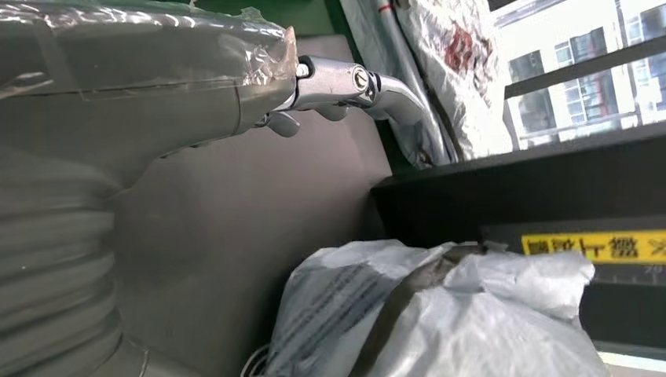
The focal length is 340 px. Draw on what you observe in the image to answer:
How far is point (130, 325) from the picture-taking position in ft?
0.441
